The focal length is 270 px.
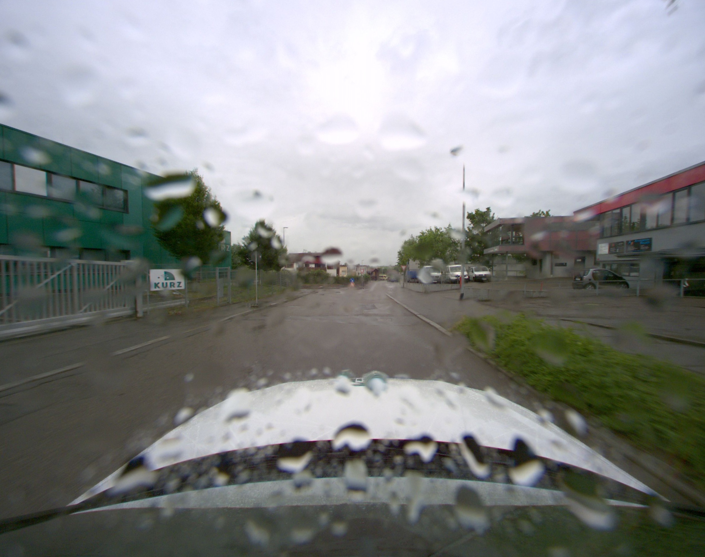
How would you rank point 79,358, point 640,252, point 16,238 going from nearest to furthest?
1. point 79,358
2. point 16,238
3. point 640,252

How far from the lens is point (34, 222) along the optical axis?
46.8ft

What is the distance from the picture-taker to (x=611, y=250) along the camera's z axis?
63.0 feet

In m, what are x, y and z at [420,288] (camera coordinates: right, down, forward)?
(6.31, 0.90, 24.38)

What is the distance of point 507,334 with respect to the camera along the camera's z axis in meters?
4.82

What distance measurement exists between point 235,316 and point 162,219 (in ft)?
35.8

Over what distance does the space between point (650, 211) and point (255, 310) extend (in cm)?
2426

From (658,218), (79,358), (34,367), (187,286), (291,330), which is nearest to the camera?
(34,367)

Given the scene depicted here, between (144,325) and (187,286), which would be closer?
(144,325)

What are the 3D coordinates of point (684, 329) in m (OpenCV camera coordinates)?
(7.51, 1.14, 5.86)

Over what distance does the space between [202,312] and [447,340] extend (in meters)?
11.1

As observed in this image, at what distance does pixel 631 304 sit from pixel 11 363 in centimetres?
1788

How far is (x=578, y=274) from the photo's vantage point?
18.1m

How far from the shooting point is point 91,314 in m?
8.91

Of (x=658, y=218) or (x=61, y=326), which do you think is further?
(x=658, y=218)

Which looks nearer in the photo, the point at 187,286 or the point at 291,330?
the point at 291,330

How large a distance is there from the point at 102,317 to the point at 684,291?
25619 millimetres

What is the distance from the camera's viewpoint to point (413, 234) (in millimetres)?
38605

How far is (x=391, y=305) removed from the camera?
14984mm

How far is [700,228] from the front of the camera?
12733 millimetres

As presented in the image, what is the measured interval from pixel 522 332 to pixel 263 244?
26.4 metres

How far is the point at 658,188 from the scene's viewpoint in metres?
15.2

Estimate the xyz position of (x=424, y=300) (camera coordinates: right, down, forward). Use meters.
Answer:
(4.60, 1.37, 16.95)
